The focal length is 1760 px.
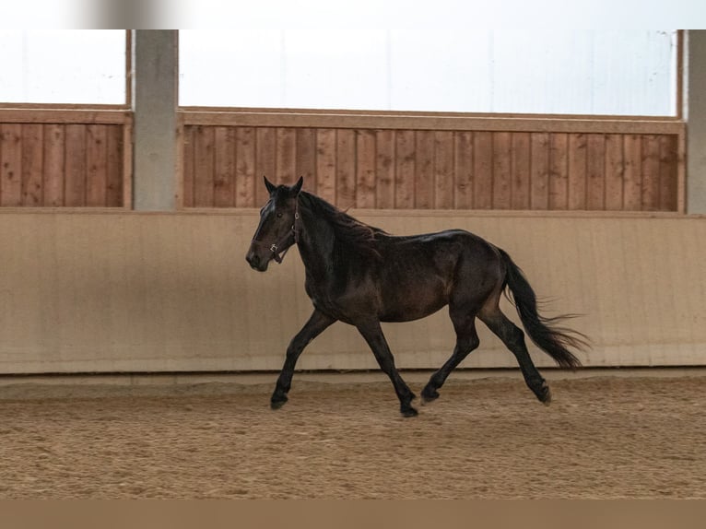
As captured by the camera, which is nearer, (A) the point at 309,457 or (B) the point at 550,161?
(A) the point at 309,457

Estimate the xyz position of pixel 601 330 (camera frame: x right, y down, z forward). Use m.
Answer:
(2.41, 0.64, 17.03)

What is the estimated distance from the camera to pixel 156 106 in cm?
1684

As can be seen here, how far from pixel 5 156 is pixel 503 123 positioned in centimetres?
505

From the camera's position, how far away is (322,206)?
43.0ft

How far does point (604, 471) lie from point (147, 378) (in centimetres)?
702

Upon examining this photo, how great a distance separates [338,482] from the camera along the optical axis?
9.02 meters

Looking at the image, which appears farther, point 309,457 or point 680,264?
point 680,264

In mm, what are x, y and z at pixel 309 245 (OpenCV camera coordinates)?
(-319, -138, 12820)

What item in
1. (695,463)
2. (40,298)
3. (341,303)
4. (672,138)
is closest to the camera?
(695,463)

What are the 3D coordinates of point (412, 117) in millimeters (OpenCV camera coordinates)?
(602, -1489, 17812)

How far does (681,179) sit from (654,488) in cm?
998

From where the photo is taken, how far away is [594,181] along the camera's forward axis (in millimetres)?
18469

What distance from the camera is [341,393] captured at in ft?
51.4

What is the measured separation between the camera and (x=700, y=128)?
18.4 m

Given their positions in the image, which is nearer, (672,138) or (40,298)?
(40,298)

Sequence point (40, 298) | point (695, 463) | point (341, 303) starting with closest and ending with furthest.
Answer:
point (695, 463) < point (341, 303) < point (40, 298)

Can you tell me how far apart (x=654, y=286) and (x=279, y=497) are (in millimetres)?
9600

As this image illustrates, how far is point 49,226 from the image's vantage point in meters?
15.9

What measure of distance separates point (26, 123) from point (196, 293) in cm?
238

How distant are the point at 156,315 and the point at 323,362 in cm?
160

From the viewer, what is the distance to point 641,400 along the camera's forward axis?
14.7m

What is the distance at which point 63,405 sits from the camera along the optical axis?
47.2 feet
